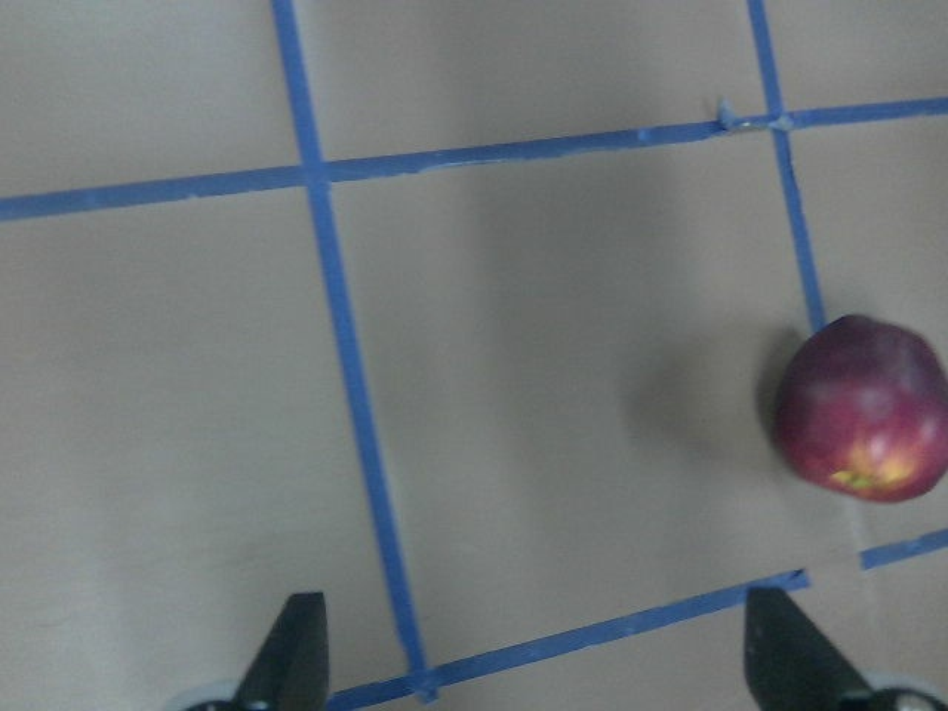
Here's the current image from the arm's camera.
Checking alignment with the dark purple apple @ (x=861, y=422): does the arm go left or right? right
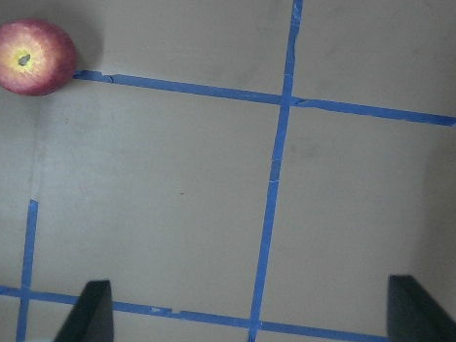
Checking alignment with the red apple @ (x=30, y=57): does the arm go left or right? left
